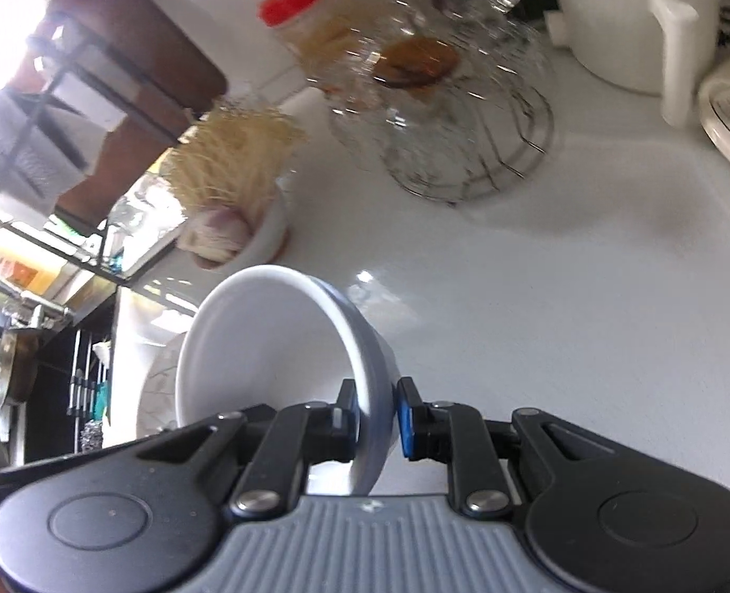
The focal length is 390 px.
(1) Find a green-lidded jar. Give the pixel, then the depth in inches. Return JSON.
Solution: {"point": null, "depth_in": null}
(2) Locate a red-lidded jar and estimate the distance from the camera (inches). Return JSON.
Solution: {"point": [304, 15], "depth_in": 13.2}
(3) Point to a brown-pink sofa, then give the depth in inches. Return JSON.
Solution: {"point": null, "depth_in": null}
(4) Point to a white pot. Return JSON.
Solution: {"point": [627, 30]}
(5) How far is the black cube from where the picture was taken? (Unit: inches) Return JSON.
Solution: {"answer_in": null}
